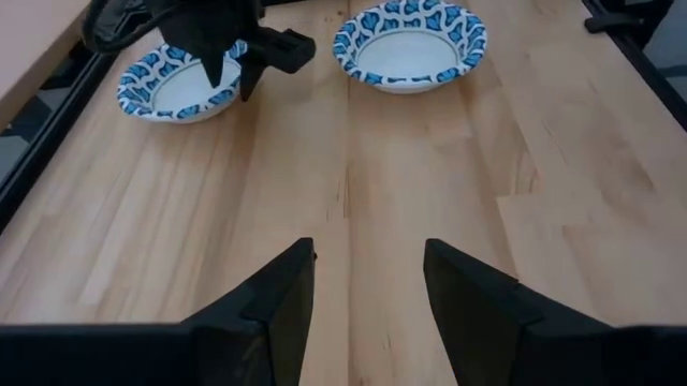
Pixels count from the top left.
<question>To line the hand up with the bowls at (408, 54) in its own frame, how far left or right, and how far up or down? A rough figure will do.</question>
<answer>7 centimeters to the right, 8 centimeters up</answer>
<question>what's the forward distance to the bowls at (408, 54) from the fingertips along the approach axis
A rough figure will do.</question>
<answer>~40 centimeters</answer>
